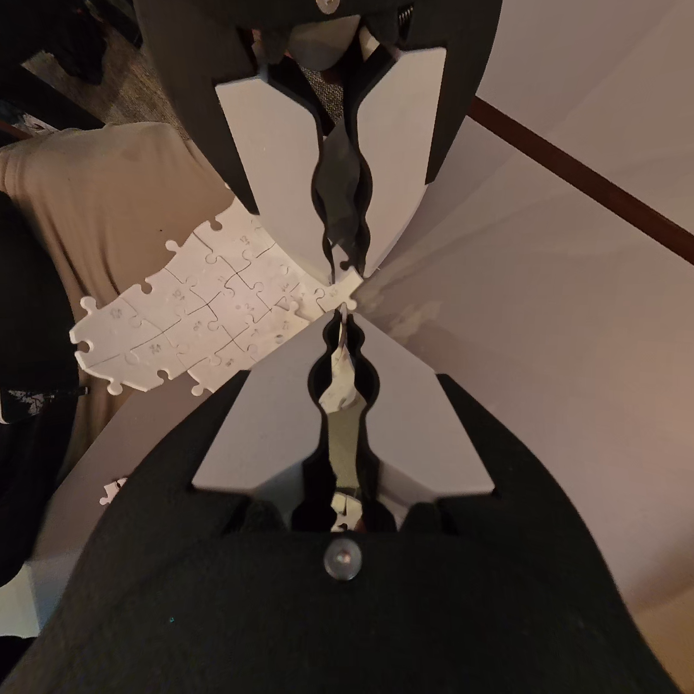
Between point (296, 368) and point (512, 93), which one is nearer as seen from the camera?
point (296, 368)

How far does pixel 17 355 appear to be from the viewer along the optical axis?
9.55 inches

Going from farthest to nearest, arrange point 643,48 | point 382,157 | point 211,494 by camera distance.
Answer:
point 643,48 → point 382,157 → point 211,494

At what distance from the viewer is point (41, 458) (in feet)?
0.868

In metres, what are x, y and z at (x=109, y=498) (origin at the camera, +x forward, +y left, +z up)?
(0.240, 0.185, -0.118)

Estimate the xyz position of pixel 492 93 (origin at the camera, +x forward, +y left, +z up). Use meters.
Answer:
(0.160, -0.074, 0.129)

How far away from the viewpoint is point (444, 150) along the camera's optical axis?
0.360 ft

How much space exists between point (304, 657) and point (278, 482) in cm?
2.9

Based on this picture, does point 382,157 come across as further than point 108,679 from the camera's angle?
Yes

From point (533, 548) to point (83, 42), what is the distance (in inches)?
89.14

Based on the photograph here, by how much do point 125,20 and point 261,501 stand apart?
2158mm

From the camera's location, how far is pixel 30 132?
138.6 centimetres

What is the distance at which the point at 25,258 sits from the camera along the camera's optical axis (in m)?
0.259

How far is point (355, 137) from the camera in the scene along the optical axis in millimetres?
102

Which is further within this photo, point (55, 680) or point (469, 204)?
point (469, 204)

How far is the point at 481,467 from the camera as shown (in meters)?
0.069

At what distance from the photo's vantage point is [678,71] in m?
0.132

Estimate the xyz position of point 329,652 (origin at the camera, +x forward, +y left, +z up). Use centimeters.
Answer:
(4.1, 0.2, -4.0)

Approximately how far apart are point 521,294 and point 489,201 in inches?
1.87

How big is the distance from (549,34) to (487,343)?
15.2 cm

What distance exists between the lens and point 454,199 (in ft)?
0.510

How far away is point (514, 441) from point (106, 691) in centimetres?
8.0

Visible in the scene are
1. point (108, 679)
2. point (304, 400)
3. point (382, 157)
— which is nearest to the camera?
point (108, 679)
